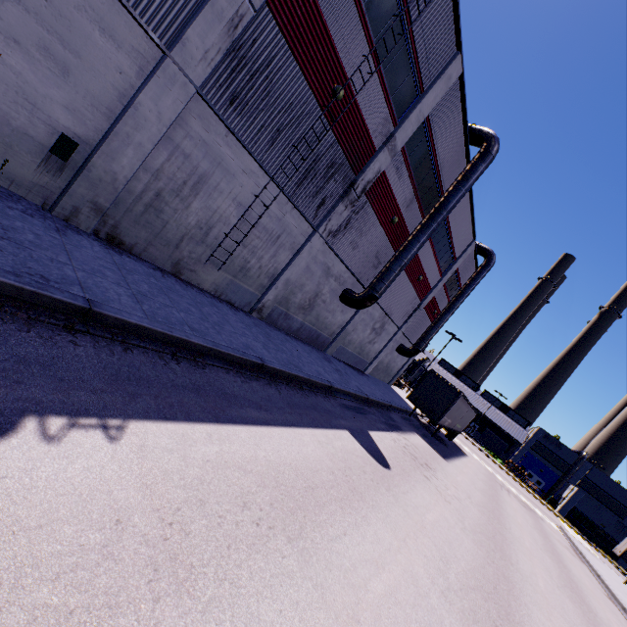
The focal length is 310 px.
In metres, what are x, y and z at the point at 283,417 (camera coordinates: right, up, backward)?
(-0.75, -2.61, -7.85)

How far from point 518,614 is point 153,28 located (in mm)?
16495

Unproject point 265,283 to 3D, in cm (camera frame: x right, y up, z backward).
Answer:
(-221, 136, -1430)

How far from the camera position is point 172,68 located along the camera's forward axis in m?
7.86

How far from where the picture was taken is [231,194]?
10914 millimetres

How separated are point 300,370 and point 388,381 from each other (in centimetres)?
2446

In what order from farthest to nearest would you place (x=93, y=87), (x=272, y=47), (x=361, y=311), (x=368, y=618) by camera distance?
(x=361, y=311) > (x=272, y=47) > (x=93, y=87) > (x=368, y=618)

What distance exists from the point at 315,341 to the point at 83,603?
1769cm

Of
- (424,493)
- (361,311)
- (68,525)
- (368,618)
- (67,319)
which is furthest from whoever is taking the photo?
(361,311)

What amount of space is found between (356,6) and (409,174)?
7887 millimetres

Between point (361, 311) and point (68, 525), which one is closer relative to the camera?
point (68, 525)

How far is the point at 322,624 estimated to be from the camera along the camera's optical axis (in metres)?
3.62

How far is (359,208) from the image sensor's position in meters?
15.5

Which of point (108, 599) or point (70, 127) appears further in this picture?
point (70, 127)

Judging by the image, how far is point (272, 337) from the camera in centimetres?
1369

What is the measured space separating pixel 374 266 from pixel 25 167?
52.7ft

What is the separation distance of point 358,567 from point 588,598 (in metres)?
17.7

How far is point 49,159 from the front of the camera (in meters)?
7.51

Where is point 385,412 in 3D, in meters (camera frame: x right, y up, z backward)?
(4.37, -6.04, -19.03)

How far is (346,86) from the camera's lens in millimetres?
11414

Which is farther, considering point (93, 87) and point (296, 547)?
point (93, 87)

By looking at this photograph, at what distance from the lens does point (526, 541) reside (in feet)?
51.2

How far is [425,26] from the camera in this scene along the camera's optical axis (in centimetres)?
1215
